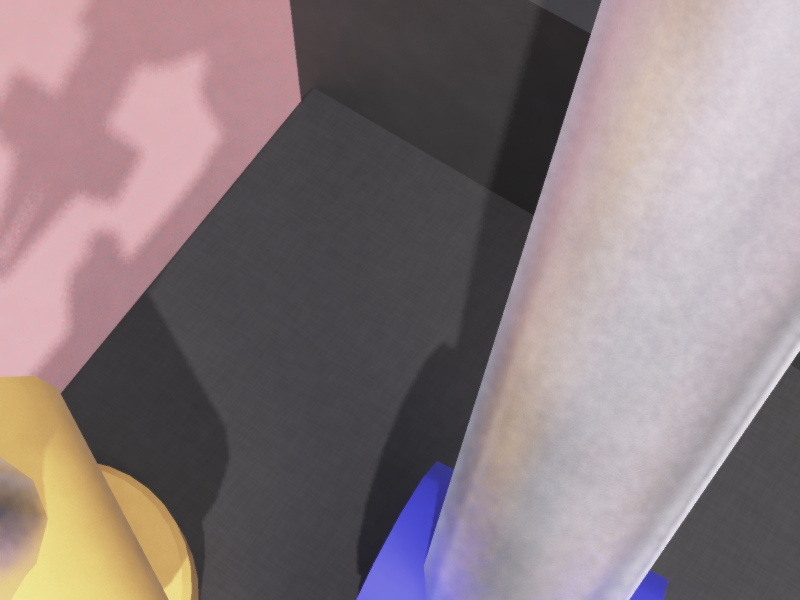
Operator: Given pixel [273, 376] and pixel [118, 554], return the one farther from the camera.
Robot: pixel [273, 376]
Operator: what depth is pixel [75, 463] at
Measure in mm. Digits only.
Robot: 556
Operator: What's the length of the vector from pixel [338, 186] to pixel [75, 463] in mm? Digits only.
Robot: 285
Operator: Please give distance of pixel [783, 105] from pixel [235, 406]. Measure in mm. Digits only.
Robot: 515
